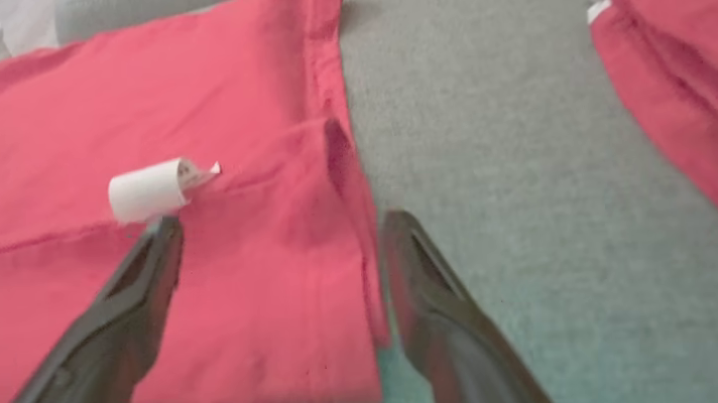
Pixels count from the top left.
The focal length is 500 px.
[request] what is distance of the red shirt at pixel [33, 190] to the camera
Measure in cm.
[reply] The camera depth at the red shirt at pixel [33, 190] is 20.0 cm.
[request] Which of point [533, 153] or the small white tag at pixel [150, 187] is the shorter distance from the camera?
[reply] From the camera's viewpoint, the closer of point [533, 153] and the small white tag at pixel [150, 187] is the small white tag at pixel [150, 187].
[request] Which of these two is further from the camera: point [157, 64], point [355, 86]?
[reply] Between point [355, 86] and point [157, 64], the one that lies farther from the camera is point [157, 64].
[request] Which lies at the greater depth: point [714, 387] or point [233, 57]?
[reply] From the camera's viewpoint, the farther of point [714, 387] and point [233, 57] is point [233, 57].
